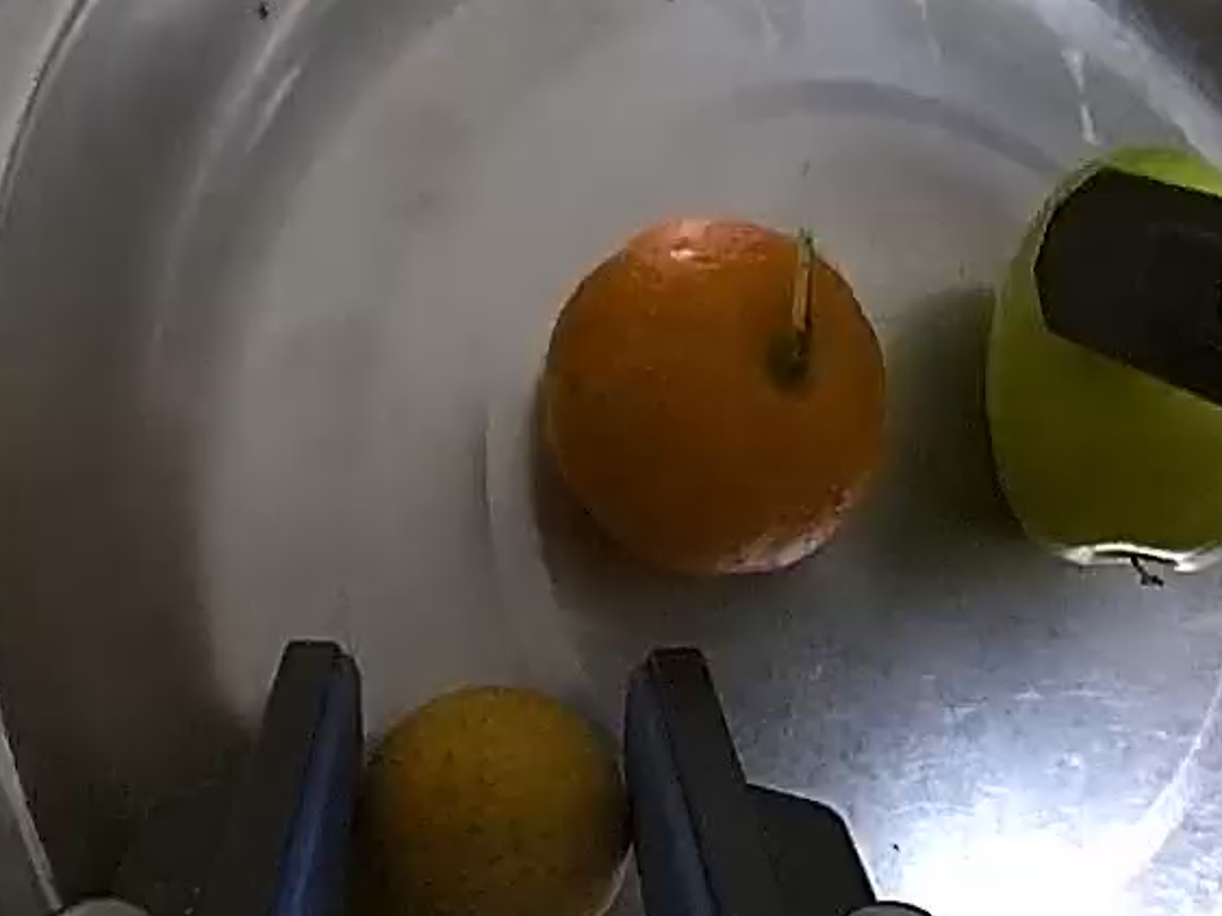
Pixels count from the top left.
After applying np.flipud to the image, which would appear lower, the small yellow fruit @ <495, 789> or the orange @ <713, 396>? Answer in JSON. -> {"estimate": "the orange"}
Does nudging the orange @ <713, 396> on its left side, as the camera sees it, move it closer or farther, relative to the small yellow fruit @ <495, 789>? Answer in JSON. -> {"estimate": "farther"}
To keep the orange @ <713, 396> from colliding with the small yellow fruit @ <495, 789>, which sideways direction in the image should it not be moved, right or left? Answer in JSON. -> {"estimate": "left"}
